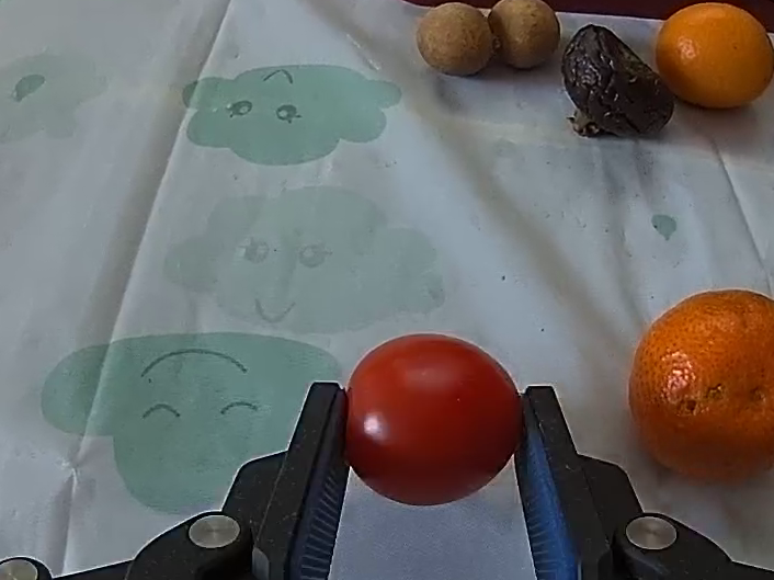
If the rule is 'grab the red tomato located at (434, 413) unless it is closer to the camera than the smaller orange located at (714, 52)', should the red tomato located at (434, 413) be grabbed?
Answer:
no
Using a heat-style depth colormap where near is light and far is dark, would the smaller orange located at (714, 52) or the red tomato located at (434, 413) be the darker patch? Answer the red tomato located at (434, 413) or the smaller orange located at (714, 52).
Answer:
the smaller orange
From the camera's spot, on which side of the smaller orange located at (714, 52) should I tell someone to look for the red tomato located at (434, 413), right or left?
Answer:
left
Suppose the red tomato located at (434, 413) is dragged straight away from the smaller orange located at (714, 52). Which way does it move in the camera's view, left or right?
Answer:
left
